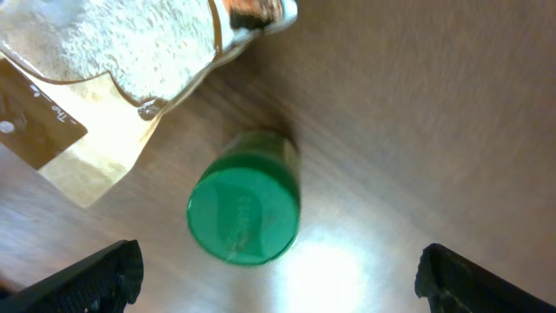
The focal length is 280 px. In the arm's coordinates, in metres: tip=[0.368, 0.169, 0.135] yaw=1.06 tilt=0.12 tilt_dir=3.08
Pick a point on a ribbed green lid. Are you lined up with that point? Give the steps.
Ribbed green lid: pixel (241, 207)
Spot straight below the gripper: (281, 183)
Error right in the picture ~ -0.022 m
Error up in the picture ~ -0.014 m
Picture right, in the arm's axes = (cos(yaw), sin(yaw)) = (cos(1.06), sin(1.06)) = (0.489, 0.872)
Picture up, in the arm's axes = (-sin(yaw), cos(yaw)) = (-0.872, 0.489)
Move = error right * picture right + error up * picture up = -0.022 * (0.489, 0.872) + (-0.014) * (-0.872, 0.489) = (0.001, -0.026) m
Target = tip + move = (0.368, 0.169) + (0.001, -0.026) = (0.369, 0.143) m
Length of the move = sqrt(0.001**2 + (-0.026)**2) = 0.026 m
Lined up (within 0.02 m)? 0.026 >= 0.02, so no
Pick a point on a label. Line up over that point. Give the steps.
Label: pixel (41, 130)
Spot straight below the gripper: (281, 183)
Error right in the picture ~ -0.186 m
Error up in the picture ~ 0.013 m
Picture right, in the arm's axes = (cos(yaw), sin(yaw)) = (cos(1.06), sin(1.06)) = (0.489, 0.872)
Picture up, in the arm's axes = (-sin(yaw), cos(yaw)) = (-0.872, 0.489)
Move = error right * picture right + error up * picture up = -0.186 * (0.489, 0.872) + 0.013 * (-0.872, 0.489) = (-0.102, -0.156) m
Target = tip + move = (0.368, 0.169) + (-0.102, -0.156) = (0.266, 0.013) m
Length of the move = sqrt((-0.102)**2 + (-0.156)**2) = 0.186 m
Already lined up (within 0.02 m)? 0.186 >= 0.02, so no
